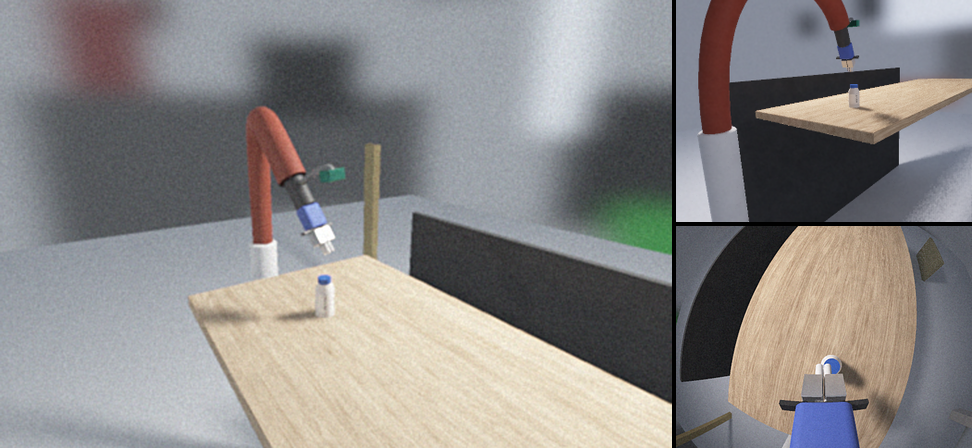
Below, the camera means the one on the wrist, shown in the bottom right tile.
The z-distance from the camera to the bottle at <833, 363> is 0.207 meters.
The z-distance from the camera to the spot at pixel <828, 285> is 0.327 meters.
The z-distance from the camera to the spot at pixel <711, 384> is 1.202 meters.
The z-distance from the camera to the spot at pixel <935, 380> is 1.102 meters.
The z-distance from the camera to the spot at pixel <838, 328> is 0.307 meters.
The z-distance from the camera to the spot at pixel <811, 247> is 0.358 meters.
